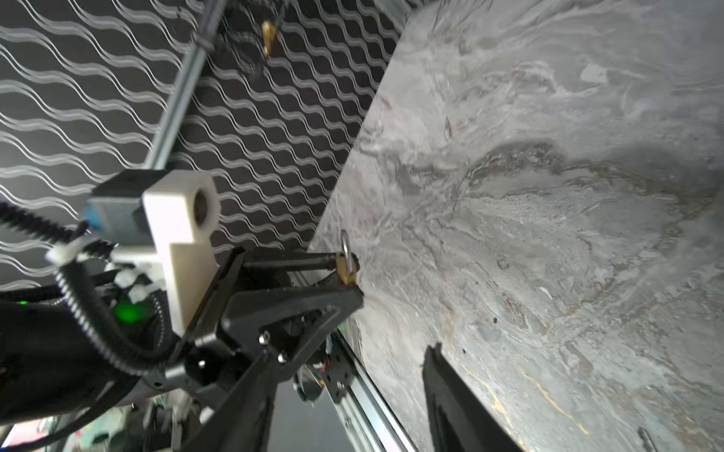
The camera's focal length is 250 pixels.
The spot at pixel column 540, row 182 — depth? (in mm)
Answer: The spot at pixel column 540, row 182 sits about 306mm away.
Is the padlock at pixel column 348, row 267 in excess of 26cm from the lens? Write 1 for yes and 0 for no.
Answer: 0
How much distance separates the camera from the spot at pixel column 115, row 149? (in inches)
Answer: Around 19.4in.
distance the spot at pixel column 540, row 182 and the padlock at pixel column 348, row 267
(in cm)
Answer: approx 28.1cm
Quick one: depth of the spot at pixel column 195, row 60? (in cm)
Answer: Approximately 50.4cm.
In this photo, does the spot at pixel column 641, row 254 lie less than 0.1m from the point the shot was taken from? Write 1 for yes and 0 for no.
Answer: 0
